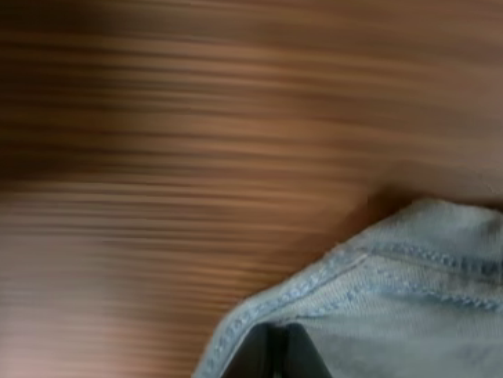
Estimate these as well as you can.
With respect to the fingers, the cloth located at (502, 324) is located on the right.
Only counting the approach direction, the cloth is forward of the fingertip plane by 1.0 cm.
